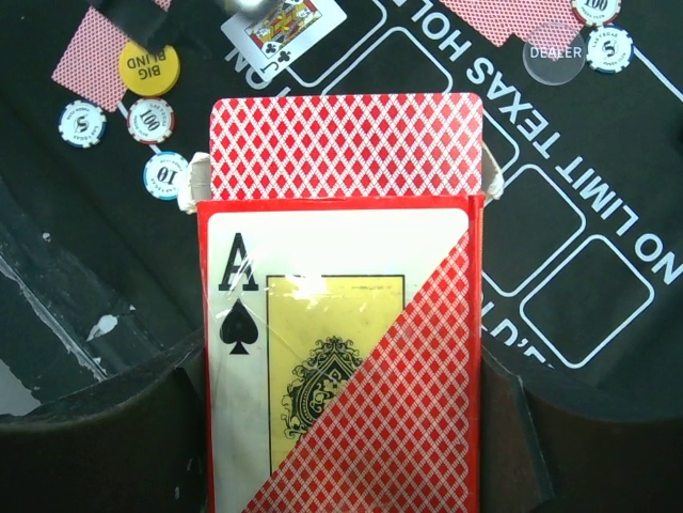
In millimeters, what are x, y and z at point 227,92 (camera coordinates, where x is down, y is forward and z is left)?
(-136, 386, 94)

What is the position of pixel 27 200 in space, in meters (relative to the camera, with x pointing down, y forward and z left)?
(-0.047, 0.390, 0.264)

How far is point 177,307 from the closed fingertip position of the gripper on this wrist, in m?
0.270

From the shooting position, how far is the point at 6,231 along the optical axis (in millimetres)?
390

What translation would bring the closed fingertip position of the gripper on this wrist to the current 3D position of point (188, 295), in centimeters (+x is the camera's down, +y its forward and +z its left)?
(1.1, 23.2, 12.6)

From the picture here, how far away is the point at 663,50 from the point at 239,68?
34.9 centimetres

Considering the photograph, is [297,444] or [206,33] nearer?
[297,444]

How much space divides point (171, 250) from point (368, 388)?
0.318 meters

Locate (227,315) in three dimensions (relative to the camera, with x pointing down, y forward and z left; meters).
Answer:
(0.014, 0.107, 0.026)

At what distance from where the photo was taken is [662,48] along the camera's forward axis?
0.373 metres

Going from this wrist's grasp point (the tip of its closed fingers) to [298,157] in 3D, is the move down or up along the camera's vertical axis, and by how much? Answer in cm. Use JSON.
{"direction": "up", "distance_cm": 4.4}

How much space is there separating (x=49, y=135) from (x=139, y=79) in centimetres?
9.0

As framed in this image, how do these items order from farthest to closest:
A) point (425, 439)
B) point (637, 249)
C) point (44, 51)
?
1. point (44, 51)
2. point (637, 249)
3. point (425, 439)

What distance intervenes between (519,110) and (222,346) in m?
0.349

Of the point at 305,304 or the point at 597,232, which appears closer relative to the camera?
the point at 305,304

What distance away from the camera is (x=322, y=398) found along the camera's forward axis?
0.104 m

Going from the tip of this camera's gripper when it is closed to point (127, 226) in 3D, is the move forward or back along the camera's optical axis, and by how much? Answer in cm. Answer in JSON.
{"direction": "forward", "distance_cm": 23.6}

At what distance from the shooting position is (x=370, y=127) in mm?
107

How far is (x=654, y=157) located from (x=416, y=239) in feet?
1.205

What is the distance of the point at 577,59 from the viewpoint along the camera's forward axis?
0.374 m

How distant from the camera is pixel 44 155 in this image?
39.0 centimetres

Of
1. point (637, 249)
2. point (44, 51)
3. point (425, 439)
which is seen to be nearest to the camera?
point (425, 439)

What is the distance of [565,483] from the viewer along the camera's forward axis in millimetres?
48

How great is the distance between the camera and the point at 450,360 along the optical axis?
101 millimetres

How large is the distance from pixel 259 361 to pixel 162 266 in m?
0.306

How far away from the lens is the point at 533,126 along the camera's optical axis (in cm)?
37.5

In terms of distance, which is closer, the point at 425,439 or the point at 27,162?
the point at 425,439
